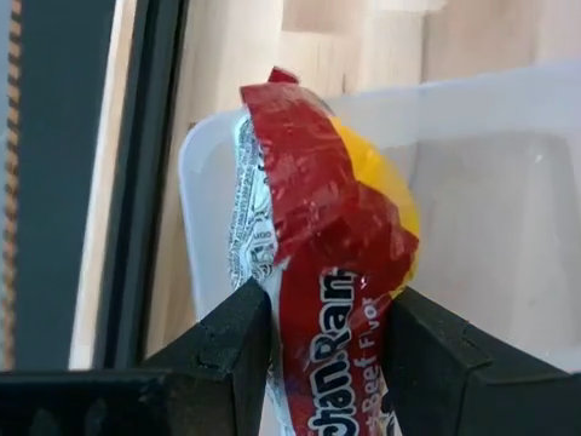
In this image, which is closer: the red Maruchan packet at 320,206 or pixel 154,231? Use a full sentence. Of the red Maruchan packet at 320,206 and pixel 154,231, the one in front from the camera's view is the red Maruchan packet at 320,206.
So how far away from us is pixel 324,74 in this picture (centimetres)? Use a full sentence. The distance from the camera to pixel 324,74 is 20.8 cm.
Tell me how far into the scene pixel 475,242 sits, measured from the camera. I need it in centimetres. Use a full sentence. In camera coordinates, pixel 475,242 has a depth of 19.8 cm.
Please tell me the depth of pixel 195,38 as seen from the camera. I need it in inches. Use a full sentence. Pixel 195,38 appears at a camera distance of 8.5 in.
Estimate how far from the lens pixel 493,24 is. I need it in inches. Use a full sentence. From the lens, pixel 493,24 is about 8.0 in away.
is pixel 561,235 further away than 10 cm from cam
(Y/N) Y
